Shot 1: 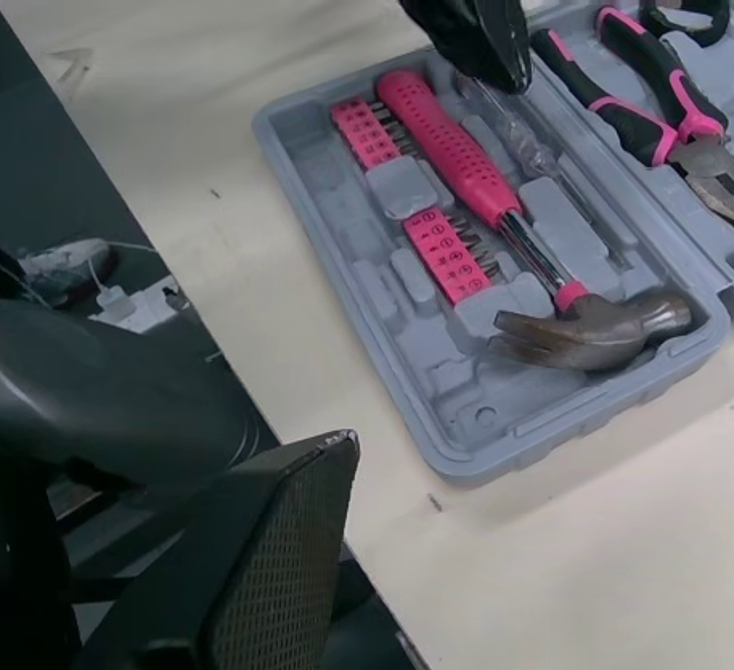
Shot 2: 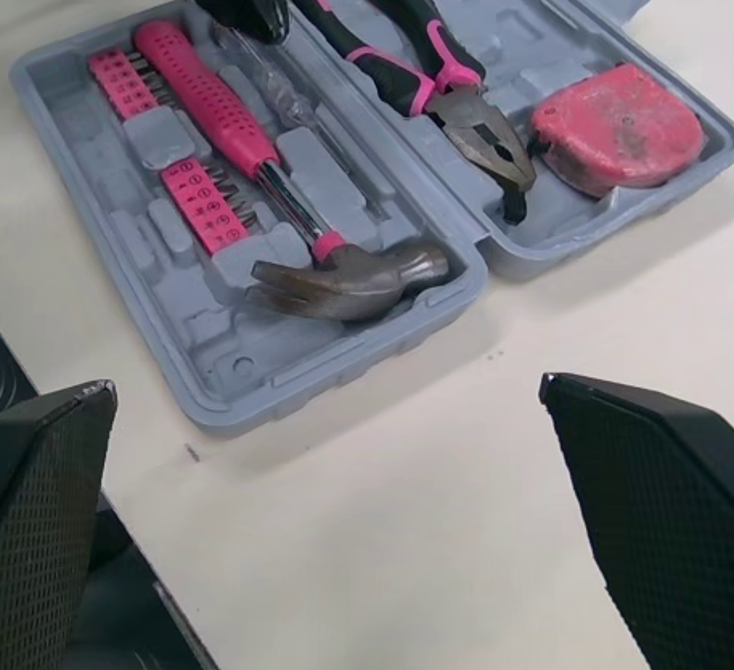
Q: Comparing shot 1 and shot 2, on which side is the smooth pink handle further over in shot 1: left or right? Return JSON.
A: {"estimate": "right"}
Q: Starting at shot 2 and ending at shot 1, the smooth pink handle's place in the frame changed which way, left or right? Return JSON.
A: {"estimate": "right"}
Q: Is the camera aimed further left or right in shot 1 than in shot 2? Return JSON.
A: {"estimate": "left"}
